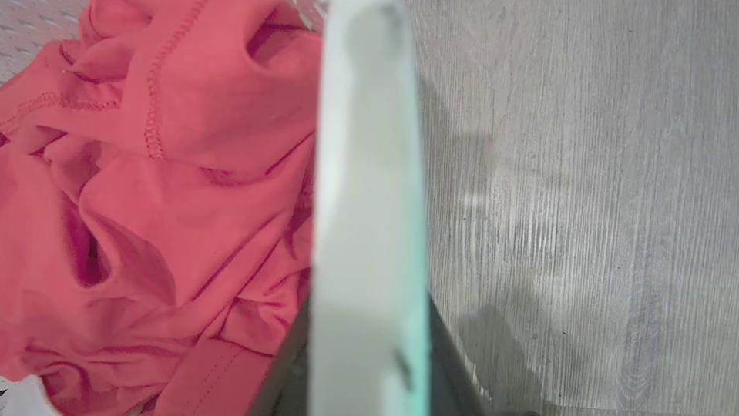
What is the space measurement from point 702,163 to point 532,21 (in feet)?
0.637

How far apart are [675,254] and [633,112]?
0.130 metres

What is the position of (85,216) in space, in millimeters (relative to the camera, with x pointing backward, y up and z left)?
(-137, -3, 106)

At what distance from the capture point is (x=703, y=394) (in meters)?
0.329

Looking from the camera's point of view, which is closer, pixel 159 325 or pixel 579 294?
pixel 159 325

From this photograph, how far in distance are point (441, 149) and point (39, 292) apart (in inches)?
11.82

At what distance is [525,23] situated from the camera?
0.341 metres

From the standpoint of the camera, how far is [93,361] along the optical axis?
160 millimetres

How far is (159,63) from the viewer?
0.106 metres

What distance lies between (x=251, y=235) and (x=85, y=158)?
0.075 m

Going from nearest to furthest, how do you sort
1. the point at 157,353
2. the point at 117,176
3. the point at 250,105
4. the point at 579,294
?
1. the point at 250,105
2. the point at 117,176
3. the point at 157,353
4. the point at 579,294

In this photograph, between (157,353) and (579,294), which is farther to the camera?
(579,294)

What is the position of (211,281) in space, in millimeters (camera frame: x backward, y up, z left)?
(-146, -28, 61)

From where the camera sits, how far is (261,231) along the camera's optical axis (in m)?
0.140

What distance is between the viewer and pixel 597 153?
1.103 feet

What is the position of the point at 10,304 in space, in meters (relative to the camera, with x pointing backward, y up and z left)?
(-0.151, -0.041, 0.150)

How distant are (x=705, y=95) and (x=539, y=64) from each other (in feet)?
0.476

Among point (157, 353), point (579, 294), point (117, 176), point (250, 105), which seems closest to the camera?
point (250, 105)

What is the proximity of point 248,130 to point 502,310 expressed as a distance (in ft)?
0.981

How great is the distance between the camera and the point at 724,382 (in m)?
0.326

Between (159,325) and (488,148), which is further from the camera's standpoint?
(488,148)

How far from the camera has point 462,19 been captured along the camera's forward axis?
13.72 inches

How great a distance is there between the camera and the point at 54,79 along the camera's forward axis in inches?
5.35
